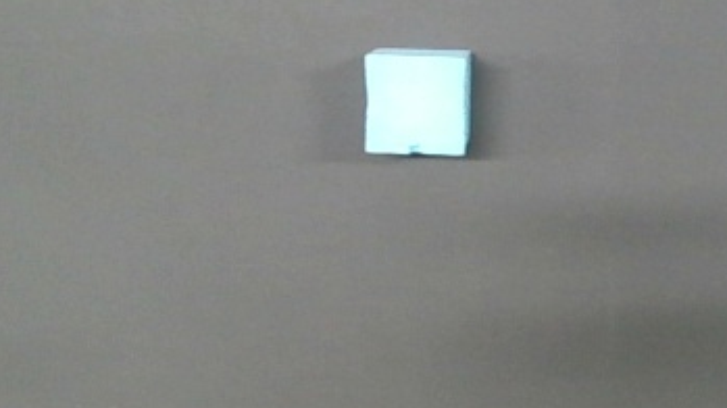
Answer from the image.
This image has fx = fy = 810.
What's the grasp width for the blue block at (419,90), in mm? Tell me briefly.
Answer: Side to side, the width of the blue block at (419,90) is about 64 millimetres.
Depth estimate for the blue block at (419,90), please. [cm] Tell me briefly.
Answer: The blue block at (419,90) sits 50.7 centimetres from the camera.
